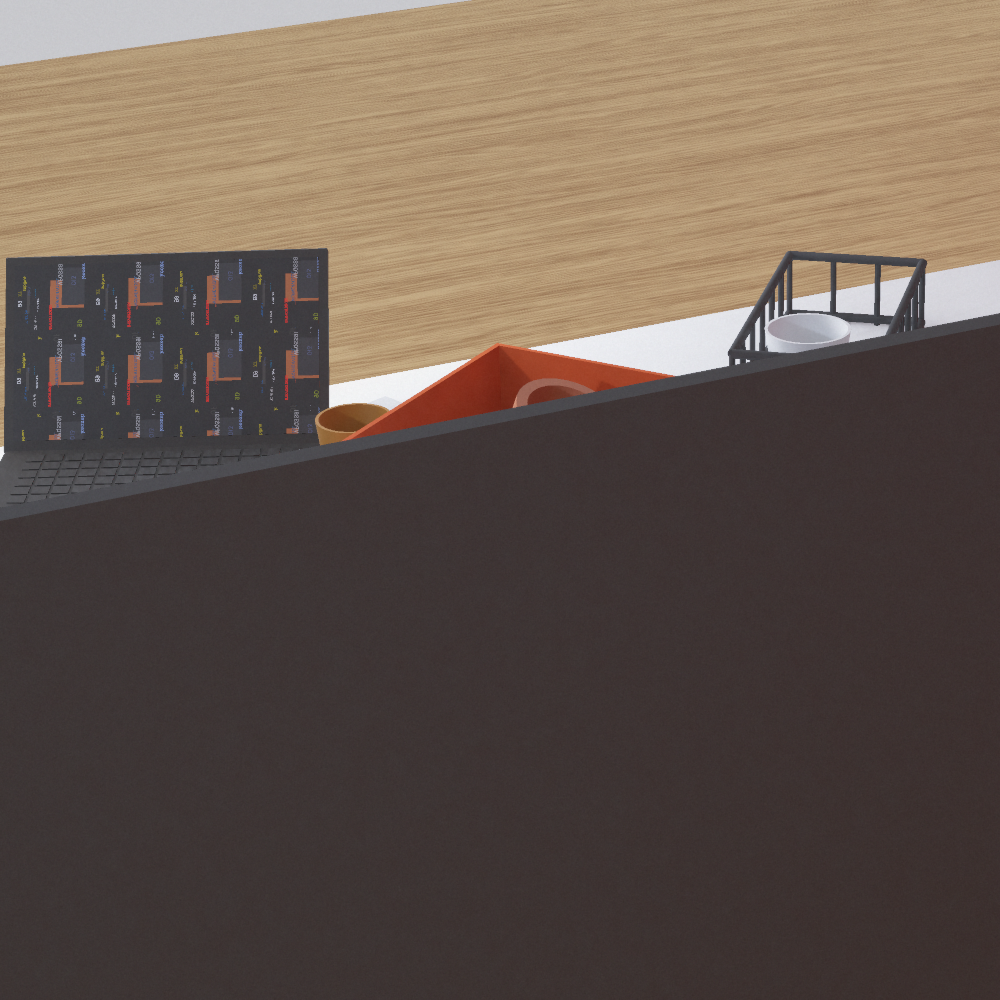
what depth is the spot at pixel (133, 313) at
2.60 meters.
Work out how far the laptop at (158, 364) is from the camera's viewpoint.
2.59 meters.
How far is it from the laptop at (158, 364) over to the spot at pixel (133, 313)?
0.06 meters.
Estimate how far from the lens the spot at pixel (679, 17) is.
6.88 meters.
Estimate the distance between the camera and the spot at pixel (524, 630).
1.86 meters.
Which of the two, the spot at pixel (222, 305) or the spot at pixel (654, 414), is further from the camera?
The spot at pixel (222, 305).
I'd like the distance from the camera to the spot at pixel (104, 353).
2.60 meters.
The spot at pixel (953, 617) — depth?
2.01 meters.
